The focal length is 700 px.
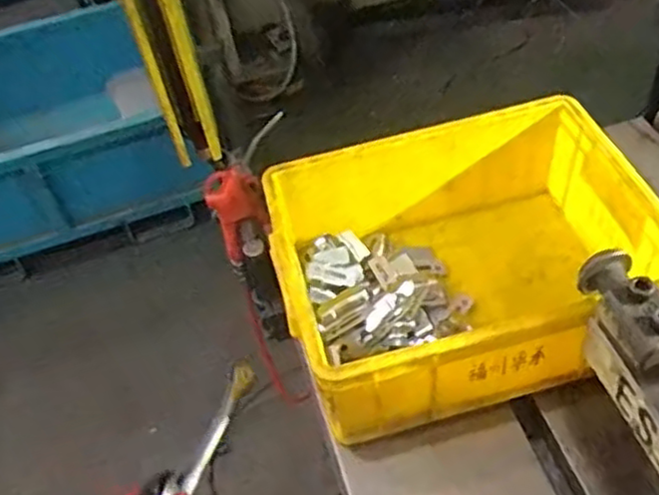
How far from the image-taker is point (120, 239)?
2218mm

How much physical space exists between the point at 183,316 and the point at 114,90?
0.981 metres

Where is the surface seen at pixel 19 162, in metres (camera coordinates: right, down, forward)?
(-0.841, -0.231, 1.919)

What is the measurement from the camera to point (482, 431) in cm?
64.0

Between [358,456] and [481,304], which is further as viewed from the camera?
[481,304]

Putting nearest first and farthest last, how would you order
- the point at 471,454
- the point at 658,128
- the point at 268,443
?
the point at 471,454 → the point at 658,128 → the point at 268,443

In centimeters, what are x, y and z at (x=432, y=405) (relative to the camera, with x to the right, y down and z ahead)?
(9.3, 14.3, 63.6)

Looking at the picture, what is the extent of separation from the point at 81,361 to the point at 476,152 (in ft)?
5.058

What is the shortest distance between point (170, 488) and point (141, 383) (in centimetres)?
136.9

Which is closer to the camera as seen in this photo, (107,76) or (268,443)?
(268,443)

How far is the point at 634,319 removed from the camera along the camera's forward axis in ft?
1.697

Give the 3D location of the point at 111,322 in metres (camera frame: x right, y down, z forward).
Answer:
(-0.600, 0.207, 1.941)

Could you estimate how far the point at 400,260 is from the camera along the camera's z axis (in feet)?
2.463

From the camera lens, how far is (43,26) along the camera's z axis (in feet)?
7.614

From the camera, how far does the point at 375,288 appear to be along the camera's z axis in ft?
2.417

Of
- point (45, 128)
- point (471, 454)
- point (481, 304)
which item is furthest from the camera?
point (45, 128)

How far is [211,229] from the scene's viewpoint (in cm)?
228.7

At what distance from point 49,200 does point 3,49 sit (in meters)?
0.500

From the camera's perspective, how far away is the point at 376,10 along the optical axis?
2.801m

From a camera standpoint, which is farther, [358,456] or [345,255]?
[345,255]

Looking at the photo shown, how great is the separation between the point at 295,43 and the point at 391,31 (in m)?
0.393

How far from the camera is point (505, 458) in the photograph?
60.9 cm
